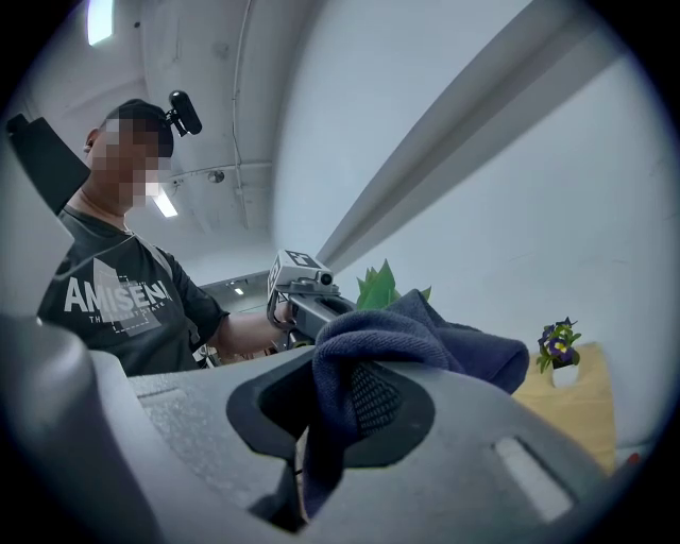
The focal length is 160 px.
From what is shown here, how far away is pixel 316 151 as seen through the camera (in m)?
0.808

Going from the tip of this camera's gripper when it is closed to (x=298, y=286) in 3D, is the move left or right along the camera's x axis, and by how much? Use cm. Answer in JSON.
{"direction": "left", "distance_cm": 4.9}

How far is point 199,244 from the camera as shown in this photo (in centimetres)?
280.6

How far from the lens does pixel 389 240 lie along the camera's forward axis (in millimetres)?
736

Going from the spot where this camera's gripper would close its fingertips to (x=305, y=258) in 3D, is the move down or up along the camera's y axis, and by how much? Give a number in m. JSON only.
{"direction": "up", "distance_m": 0.070}

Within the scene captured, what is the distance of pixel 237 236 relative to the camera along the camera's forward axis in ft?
10.184

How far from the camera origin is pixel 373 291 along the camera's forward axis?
0.528 ft

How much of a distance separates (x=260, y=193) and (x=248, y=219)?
74.4cm

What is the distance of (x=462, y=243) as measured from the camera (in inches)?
17.56

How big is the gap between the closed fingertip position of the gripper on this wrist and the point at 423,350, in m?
0.063

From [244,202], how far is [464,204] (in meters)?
2.970

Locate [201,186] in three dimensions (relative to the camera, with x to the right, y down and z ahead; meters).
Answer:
(-2.092, -1.256, 1.845)

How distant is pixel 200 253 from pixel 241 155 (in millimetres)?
2382

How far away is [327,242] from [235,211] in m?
2.742

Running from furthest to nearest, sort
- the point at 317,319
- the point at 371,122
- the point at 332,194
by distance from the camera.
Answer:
1. the point at 332,194
2. the point at 371,122
3. the point at 317,319

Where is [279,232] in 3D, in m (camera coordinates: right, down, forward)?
(-0.833, -0.520, 2.184)

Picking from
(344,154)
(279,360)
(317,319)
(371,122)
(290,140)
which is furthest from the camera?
(290,140)

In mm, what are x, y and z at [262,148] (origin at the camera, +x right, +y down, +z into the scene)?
(-949, -1519, 1633)

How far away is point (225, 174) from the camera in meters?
1.867

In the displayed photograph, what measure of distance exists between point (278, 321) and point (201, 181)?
2.824 meters

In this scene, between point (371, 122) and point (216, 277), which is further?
point (216, 277)

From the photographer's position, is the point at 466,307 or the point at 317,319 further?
the point at 466,307

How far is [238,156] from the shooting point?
1.531 metres

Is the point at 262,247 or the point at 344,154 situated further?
the point at 262,247

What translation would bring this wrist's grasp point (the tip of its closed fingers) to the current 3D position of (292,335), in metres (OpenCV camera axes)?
(-0.058, 0.043, 0.109)

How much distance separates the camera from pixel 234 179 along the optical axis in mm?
2015

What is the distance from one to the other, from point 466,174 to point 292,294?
0.580 metres
